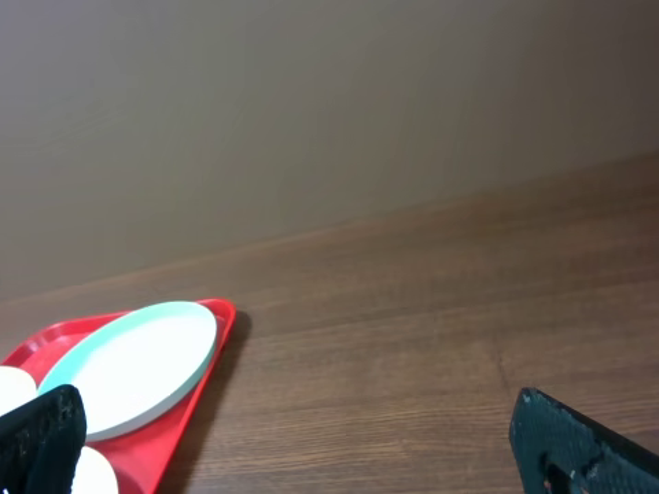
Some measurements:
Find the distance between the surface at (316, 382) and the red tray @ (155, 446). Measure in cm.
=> 13.6 cm
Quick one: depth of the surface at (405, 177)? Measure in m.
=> 0.590 m
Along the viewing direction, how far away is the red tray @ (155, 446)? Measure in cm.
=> 33.9 cm
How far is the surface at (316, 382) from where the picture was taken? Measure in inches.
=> 14.3 in
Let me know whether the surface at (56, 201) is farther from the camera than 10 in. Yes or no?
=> Yes
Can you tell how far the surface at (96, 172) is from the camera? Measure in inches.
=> 23.7 in
